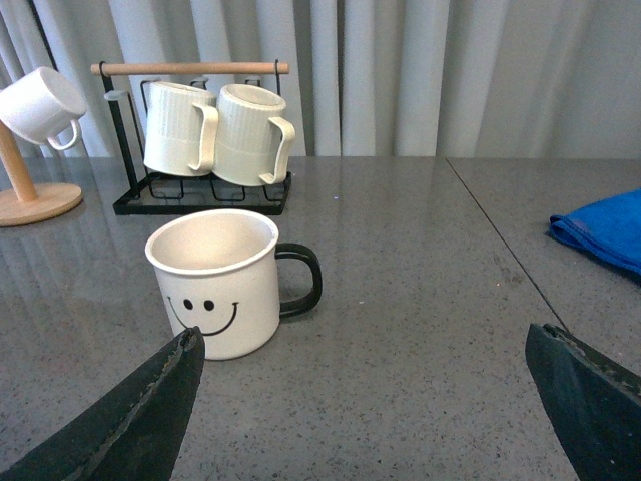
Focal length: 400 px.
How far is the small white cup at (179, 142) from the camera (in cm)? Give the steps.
Actual span ≈ 10.2 cm
Opposite edges: (177, 174), (185, 85)
Apparent span = sqrt((185 - 177)^2 + (174 - 85)^2) = 89 px
Depth = focal length * actual span / apparent span = 400 * 10.2 / 89 = 45.8 cm
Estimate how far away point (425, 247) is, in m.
0.45
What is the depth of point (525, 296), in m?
0.37
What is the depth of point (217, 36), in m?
0.65
